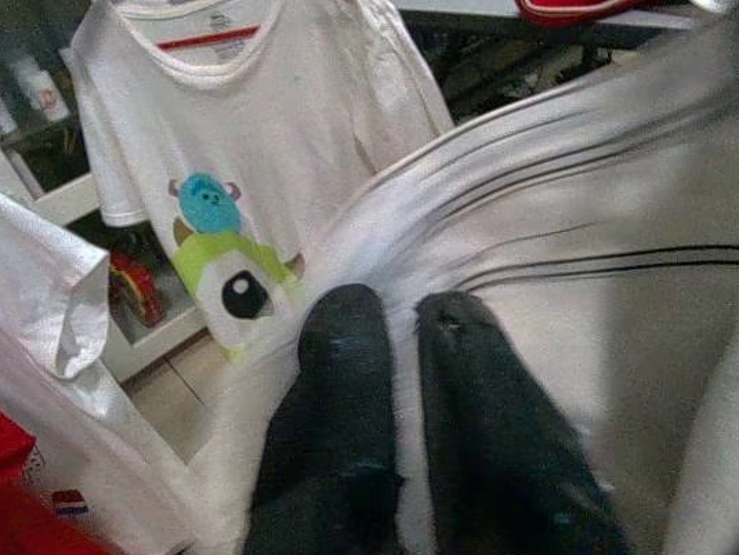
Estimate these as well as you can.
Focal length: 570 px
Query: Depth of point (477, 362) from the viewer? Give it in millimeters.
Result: 73
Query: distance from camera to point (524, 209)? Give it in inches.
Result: 5
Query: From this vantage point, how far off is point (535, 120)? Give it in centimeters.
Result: 12
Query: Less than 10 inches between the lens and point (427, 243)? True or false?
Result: True
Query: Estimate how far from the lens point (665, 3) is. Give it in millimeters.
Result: 454
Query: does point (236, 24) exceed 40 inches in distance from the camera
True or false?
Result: False
